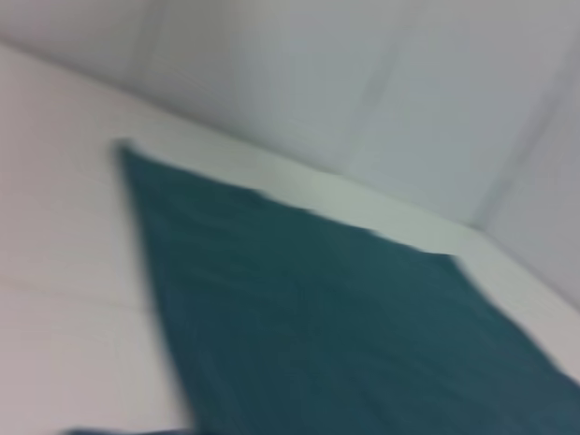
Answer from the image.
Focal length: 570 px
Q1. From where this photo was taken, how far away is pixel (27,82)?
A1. It's 28 in away.

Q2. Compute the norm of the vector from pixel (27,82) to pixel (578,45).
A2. Straight line: 39 in.

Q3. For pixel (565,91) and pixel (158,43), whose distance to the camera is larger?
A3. I'd go with pixel (565,91).

